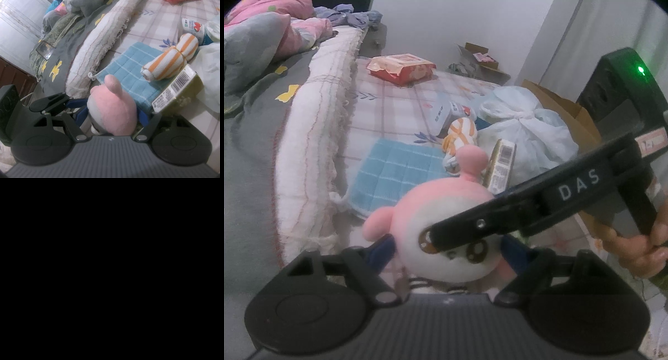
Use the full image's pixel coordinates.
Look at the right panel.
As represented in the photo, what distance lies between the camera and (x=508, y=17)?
55.91 inches

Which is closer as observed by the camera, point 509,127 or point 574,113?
point 509,127

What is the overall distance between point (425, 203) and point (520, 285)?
0.264 ft

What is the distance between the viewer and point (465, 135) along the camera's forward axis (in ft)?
0.873

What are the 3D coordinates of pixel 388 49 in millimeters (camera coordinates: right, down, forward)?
(-551, -1268, 1538)

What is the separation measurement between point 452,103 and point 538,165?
0.561 ft

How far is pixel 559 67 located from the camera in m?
1.414

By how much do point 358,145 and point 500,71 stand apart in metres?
1.753

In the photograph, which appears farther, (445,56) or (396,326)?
(445,56)

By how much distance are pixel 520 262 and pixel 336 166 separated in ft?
0.705

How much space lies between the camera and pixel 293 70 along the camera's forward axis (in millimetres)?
293

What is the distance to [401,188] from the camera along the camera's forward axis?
0.219 metres

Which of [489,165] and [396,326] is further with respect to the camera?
[489,165]

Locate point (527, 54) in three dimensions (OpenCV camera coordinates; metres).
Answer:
(0.661, -1.121, 1.391)

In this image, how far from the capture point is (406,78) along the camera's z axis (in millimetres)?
452

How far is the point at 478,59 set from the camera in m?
1.566

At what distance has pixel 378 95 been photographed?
379 millimetres
